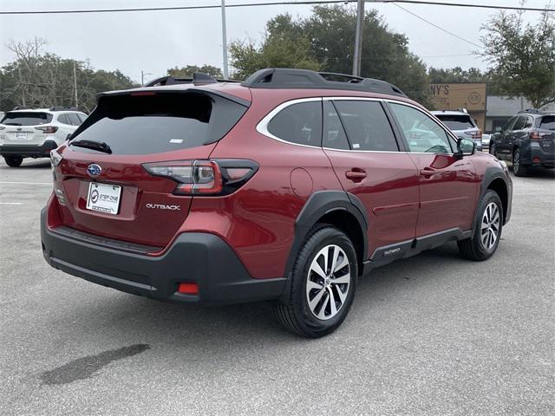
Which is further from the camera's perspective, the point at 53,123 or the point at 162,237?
the point at 53,123

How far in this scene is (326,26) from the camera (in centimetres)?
4738

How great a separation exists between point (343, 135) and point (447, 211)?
1574 millimetres

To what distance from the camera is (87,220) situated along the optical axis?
331 centimetres

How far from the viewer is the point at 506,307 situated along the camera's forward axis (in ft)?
13.3

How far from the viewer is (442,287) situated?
459 cm

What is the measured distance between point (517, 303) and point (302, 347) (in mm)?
1968

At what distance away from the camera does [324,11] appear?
156 feet

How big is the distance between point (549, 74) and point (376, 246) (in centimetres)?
2243

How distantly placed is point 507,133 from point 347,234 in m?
12.5

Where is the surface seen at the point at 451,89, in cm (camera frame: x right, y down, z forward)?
(2007, -1366, 5847)

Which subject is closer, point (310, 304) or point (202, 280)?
point (202, 280)

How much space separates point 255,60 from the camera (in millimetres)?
28562

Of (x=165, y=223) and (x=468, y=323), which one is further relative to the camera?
(x=468, y=323)

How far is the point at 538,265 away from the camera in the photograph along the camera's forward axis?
5.23 meters

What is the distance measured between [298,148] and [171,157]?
2.80ft

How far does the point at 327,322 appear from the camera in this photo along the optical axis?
3496 mm

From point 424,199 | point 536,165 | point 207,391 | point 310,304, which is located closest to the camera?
point 207,391

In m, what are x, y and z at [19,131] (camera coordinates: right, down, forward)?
(-7.24, -2.15, 14.22)

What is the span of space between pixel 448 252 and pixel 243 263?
3633mm

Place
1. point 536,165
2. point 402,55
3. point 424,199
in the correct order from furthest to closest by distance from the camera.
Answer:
point 402,55
point 536,165
point 424,199

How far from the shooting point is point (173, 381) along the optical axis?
2908 millimetres

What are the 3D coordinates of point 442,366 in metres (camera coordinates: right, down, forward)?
(1.01, 0.97, 3.09)
